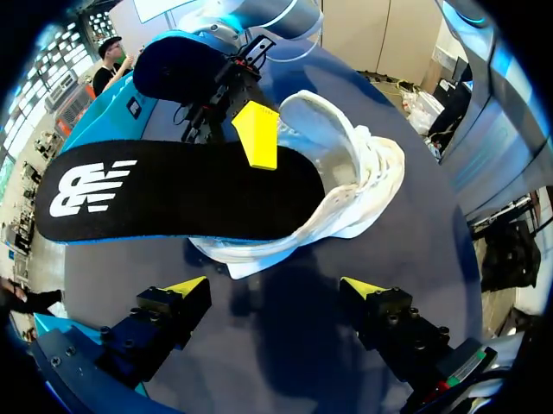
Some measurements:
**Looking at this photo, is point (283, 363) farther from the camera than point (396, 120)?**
No

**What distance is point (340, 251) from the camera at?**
~21.3 cm

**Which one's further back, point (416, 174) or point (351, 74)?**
Point (351, 74)

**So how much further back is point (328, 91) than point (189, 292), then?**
~27.6 cm

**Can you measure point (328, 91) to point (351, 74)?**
~16.6 cm

